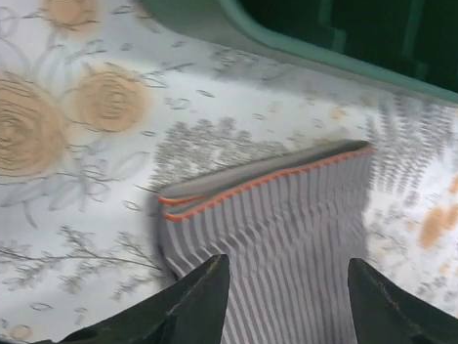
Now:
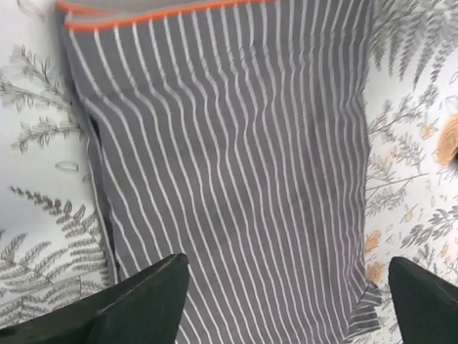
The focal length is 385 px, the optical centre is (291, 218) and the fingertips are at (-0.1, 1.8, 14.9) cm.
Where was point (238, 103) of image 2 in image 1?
[272, 241]
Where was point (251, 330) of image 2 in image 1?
out of view
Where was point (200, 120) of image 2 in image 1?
[246, 257]
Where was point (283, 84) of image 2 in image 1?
[305, 222]
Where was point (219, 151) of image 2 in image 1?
[258, 274]
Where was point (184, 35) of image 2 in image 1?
[238, 206]
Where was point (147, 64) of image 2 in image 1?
[214, 229]
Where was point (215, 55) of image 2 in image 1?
[258, 214]
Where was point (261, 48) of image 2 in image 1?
[289, 203]
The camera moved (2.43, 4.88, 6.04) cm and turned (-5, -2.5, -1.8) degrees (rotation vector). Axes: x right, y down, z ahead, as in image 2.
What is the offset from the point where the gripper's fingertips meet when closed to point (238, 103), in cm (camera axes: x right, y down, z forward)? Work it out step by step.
Same point in image 1: (272, 241)
Lens distortion: small
Without the rotation = (272, 241) rotated by (5, 2.5, 1.8) degrees = (289, 207)
Shift in y = 207 − 103 = 104 px
Pixels from centre = 207 − 218 = -11 px
Depth = (focal length × move down − pixels from centre × move ahead) ÷ shift = (385 × 4.88 − (-11) × 6.04) ÷ 104 = (1878.8 − (-66.44)) ÷ 104 = 1945.24 ÷ 104 = 18.7 cm
Right of the camera = (x − centre x) × depth ÷ focal length = (238 − 291) × 18.7 ÷ 385 = -2.6 cm
Down from the camera = (y − centre y) × depth ÷ focal length = (103 − 218) × 18.7 ÷ 385 = -5.6 cm
Offset = (right, down, depth) − fingertips = (-2.6, -5.6, 18.7) − (-0.1, 1.8, 14.9) = (-2.5, -7.4, 3.8) cm
Would the fingertips close on that exact spot? no
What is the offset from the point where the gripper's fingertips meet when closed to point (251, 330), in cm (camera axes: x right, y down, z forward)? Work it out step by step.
Same point in image 1: out of view, so can't triangulate
Estimated depth ≈ 26.4 cm
Right of the camera = (x − centre x) × depth ÷ focal length = (251 − 291) × 26.4 ÷ 385 = -2.7 cm
Down from the camera = (y − centre y) × depth ÷ focal length = (330 − 218) × 26.4 ÷ 385 = 7.7 cm
Offset = (right, down, depth) − fingertips = (-2.7, 7.7, 26.4) − (-0.1, 1.8, 14.9) = (-2.6, 5.9, 11.5) cm
Would the fingertips close on that exact spot? no
